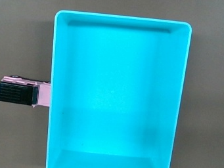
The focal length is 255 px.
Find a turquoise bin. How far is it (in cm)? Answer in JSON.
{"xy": [115, 97], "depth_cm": 56.5}
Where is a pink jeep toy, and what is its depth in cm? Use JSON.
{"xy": [20, 91], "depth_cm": 52.1}
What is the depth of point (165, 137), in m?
0.512
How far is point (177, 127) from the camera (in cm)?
57.4
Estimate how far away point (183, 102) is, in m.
0.565
